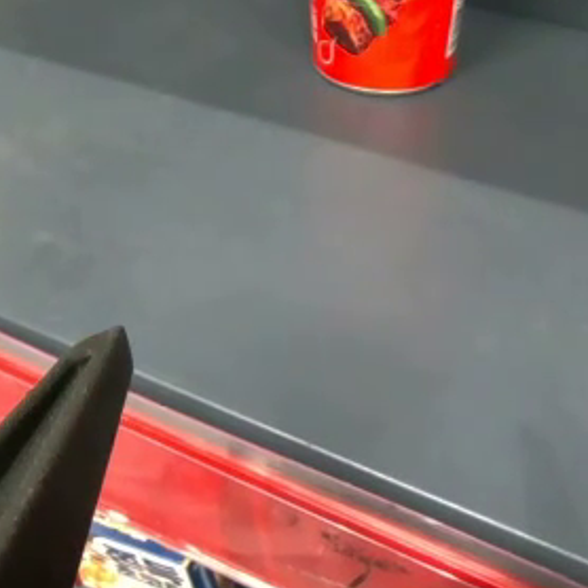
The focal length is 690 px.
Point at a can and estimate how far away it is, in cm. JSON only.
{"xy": [386, 34], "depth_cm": 28.2}
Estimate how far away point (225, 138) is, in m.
0.27
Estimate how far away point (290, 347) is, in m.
0.20
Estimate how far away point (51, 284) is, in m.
0.21
